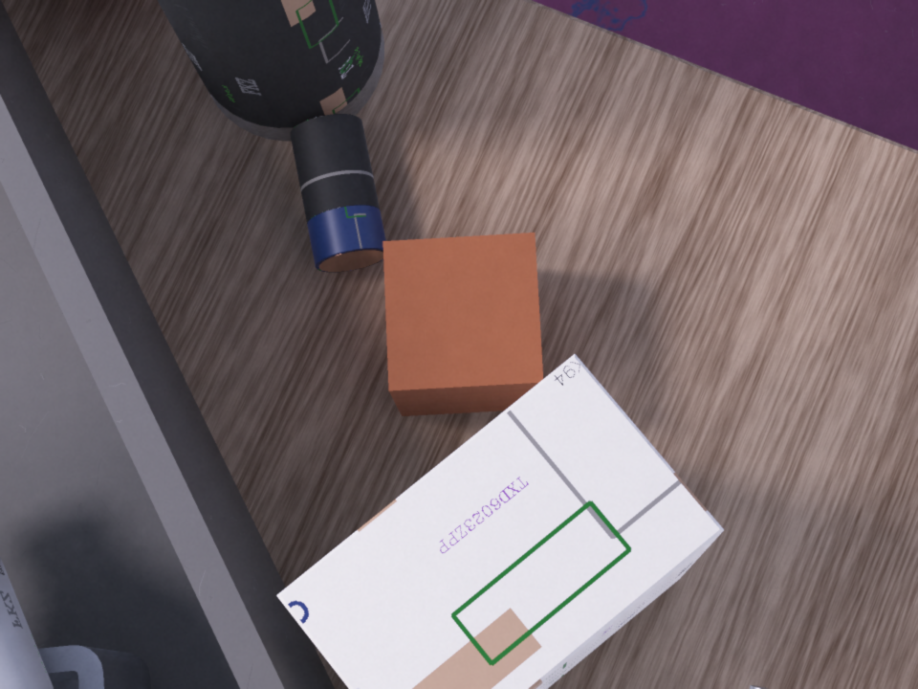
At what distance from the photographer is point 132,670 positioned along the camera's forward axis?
577 mm

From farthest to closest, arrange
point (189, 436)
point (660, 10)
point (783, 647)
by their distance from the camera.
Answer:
point (660, 10) > point (783, 647) > point (189, 436)

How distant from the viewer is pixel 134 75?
0.649 m

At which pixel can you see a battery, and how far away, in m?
(338, 192), 0.608 m

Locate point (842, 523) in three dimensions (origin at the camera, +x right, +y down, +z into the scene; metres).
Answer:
(0.131, 0.061, 0.602)

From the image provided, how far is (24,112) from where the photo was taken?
55.7cm

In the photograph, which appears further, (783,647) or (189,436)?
(783,647)

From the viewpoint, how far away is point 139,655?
602mm

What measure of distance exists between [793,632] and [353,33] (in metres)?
0.248

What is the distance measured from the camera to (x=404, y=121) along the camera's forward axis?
0.640 m

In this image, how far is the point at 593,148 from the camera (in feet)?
2.080

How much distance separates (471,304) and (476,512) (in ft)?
0.457

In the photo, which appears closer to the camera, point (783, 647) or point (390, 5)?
point (783, 647)

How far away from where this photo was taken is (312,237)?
24.14 inches

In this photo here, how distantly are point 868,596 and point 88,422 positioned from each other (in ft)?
0.903

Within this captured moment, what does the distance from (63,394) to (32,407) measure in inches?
0.47

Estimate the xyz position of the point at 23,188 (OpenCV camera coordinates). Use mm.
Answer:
(-127, -46, 515)

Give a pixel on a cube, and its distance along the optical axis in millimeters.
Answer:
(462,322), 572 millimeters

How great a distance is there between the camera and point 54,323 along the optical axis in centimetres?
62.8
